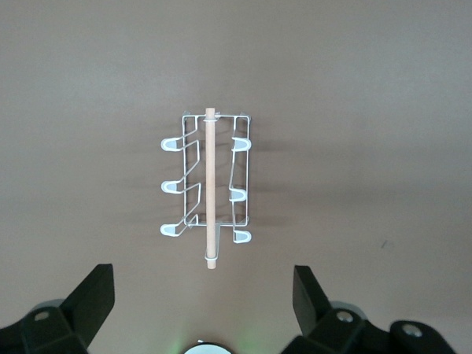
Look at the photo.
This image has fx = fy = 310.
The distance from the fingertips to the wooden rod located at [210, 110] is 31 cm.
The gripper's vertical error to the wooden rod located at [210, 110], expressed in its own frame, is 12 cm up.
